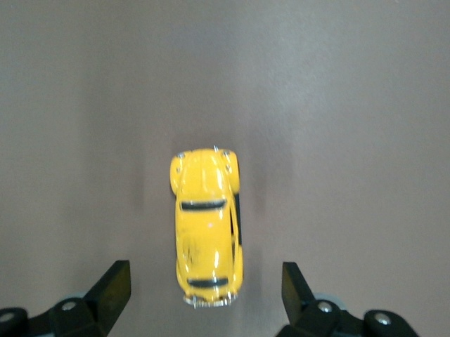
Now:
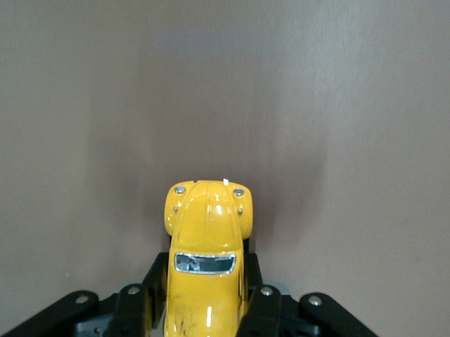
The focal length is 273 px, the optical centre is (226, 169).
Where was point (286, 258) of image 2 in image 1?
out of view
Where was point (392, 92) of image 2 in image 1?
[334, 275]
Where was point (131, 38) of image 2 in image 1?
[138, 240]
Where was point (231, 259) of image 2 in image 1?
moved
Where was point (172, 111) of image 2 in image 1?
[173, 294]
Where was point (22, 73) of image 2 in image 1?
[48, 267]
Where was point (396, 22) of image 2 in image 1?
[333, 226]
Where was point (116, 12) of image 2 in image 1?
[125, 220]
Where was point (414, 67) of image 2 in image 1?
[348, 257]
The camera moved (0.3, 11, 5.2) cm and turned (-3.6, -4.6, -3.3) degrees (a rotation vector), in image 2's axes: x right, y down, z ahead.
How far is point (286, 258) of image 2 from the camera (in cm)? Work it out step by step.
In image 1: out of view, so can't triangulate
Depth ≈ 15.2 cm
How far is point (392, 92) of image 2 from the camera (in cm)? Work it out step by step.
In image 1: (334, 275)
Lens distortion: small
Without the rotation = (334, 275) rotated by (3.6, 4.6, 3.3) degrees = (351, 266)
Disparity in y = 266 − 92 = 174 px
Pixels from centre = 266 − 169 = 97 px
Depth = (focal length × move down − pixels from centre × move ahead) ÷ disparity = (273 × 11 − 97 × 5.2) ÷ 174 = (3003 − 504.4) ÷ 174 = 2498.6 ÷ 174 = 14.4 cm
